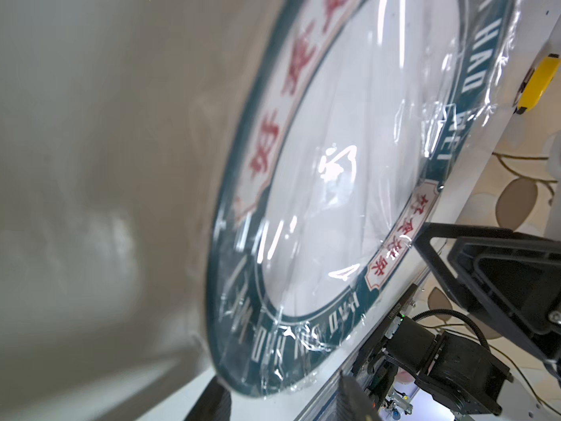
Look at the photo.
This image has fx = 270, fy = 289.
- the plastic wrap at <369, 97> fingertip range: 0.097 m
